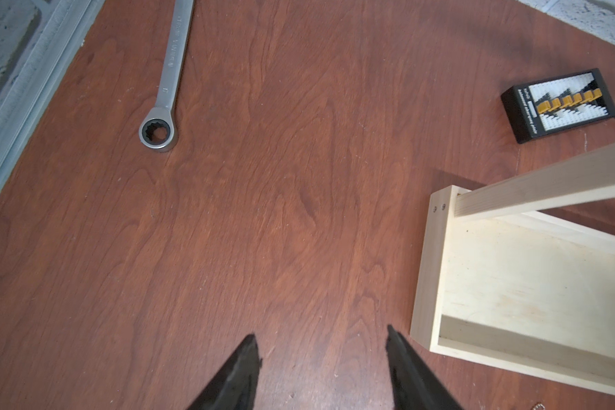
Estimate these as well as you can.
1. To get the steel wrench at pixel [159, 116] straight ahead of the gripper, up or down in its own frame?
up
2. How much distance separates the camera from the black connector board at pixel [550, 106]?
29.1 centimeters
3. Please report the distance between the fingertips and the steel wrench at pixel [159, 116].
26.1 centimeters
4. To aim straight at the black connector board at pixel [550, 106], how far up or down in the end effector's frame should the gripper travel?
6.5 centimeters up
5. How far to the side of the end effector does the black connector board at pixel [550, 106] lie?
28.1 centimeters right
